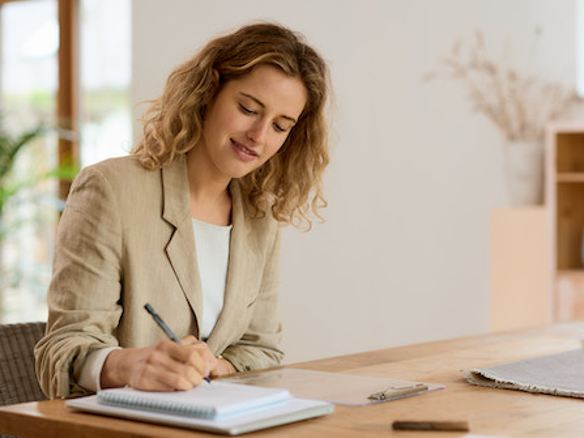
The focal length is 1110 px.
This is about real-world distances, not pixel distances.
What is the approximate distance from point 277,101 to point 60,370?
693 mm

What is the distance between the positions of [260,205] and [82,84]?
4.71 meters

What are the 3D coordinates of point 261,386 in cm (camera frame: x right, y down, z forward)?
(-5, 26, 176)

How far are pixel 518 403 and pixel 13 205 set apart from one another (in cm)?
496

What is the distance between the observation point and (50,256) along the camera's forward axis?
7.01 meters

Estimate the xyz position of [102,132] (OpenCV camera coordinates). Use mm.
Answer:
(-1133, -516, 6684)

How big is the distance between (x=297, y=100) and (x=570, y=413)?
0.94 m

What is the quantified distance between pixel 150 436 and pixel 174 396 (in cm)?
11

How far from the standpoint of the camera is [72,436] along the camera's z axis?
1.50m

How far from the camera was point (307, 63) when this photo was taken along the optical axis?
228 centimetres

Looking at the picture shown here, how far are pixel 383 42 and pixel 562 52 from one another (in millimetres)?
901

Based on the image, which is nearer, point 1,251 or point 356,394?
point 356,394

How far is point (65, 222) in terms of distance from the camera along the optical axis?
207cm

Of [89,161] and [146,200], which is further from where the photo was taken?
[89,161]

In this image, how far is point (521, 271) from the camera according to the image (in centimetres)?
457

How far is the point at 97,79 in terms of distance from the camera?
674 centimetres

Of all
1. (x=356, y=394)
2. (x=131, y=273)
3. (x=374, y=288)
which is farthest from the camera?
(x=374, y=288)

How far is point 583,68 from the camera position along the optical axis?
184 inches

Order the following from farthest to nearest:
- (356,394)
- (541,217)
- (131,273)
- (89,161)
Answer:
(89,161) > (541,217) > (131,273) > (356,394)

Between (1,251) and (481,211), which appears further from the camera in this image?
(1,251)

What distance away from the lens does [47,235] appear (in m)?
7.02

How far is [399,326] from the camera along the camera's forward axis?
5.20 meters

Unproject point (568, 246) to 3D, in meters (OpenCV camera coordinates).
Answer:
(1.11, 0.11, 4.46)
